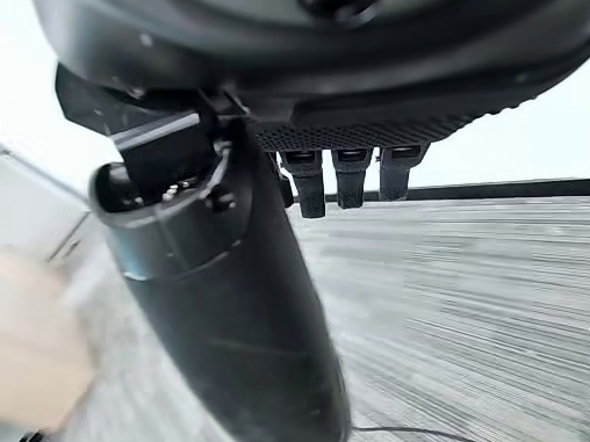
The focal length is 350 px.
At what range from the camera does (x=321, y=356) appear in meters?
0.067

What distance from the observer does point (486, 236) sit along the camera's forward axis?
76.5 centimetres

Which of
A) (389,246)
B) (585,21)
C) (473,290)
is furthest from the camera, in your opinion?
(389,246)

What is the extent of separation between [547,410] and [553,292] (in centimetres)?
20.5

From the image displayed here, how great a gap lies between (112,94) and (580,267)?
77.8 centimetres

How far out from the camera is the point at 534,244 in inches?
26.89

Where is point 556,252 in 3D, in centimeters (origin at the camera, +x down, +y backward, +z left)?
(6.0, -64.5, -50.2)

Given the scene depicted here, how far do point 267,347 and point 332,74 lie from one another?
0.147 ft

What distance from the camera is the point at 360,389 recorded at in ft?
2.473

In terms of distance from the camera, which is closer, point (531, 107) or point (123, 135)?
point (123, 135)

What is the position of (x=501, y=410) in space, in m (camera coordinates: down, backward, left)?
(0.319, -0.559, -0.348)

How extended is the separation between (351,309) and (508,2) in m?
0.903

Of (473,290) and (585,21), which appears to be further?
(473,290)

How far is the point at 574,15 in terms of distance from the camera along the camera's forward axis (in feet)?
0.146

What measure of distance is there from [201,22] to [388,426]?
0.786m

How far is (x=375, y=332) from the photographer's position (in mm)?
811

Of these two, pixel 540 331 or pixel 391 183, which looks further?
pixel 540 331

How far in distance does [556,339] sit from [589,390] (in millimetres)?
88

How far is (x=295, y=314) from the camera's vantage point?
61mm

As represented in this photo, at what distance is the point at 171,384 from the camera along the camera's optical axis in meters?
1.267

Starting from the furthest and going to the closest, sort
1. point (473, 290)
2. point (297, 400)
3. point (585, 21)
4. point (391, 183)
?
1. point (473, 290)
2. point (391, 183)
3. point (297, 400)
4. point (585, 21)

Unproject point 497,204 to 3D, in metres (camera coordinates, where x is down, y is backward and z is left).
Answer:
(-0.038, -0.792, -0.471)

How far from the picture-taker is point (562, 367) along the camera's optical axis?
0.537 meters
